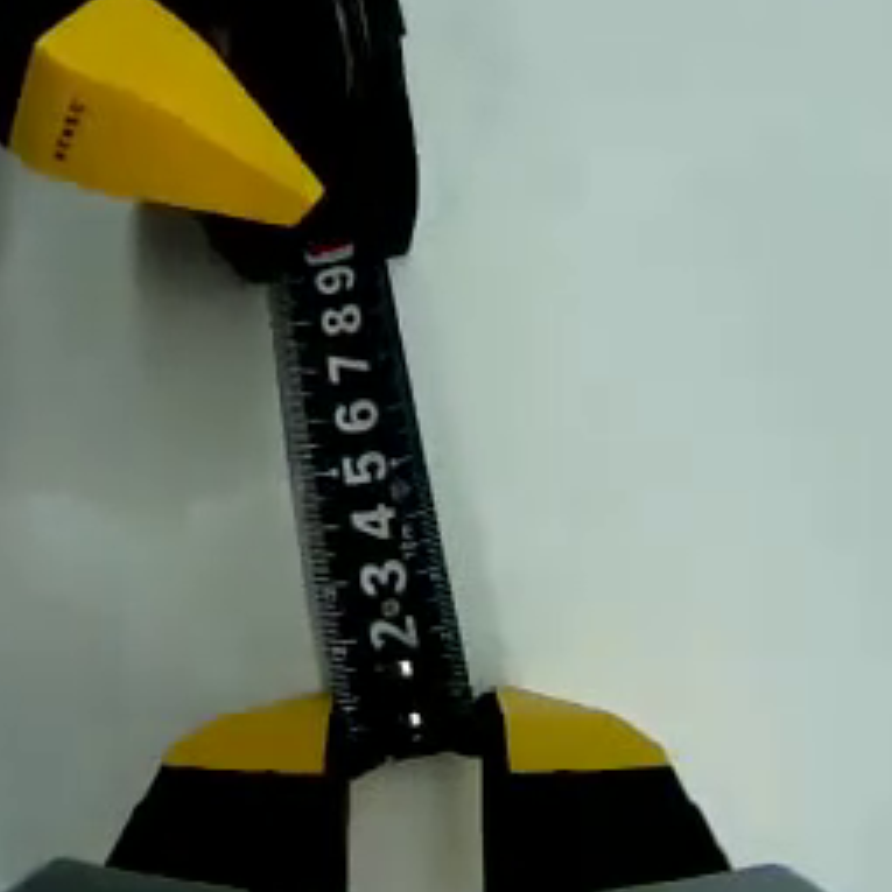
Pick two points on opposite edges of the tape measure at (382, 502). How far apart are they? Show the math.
Physical span ≈ 2.3 cm
Edges: (299, 514), (431, 496)
Span in the image = √((431 − 299)² + (514 − 496)²) = 133 px
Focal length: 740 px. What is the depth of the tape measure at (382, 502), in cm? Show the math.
Distance from the camera = focal length × physical span / span in the image = 740 × 2.3 / 133 = 12.8 cm
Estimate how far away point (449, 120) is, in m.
0.172
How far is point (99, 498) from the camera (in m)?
0.144
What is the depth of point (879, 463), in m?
0.135
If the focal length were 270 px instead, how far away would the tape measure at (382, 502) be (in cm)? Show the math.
Distance from the camera = focal length × physical span / span in the image = 270 × 2.3 / 133 = 4.7 cm
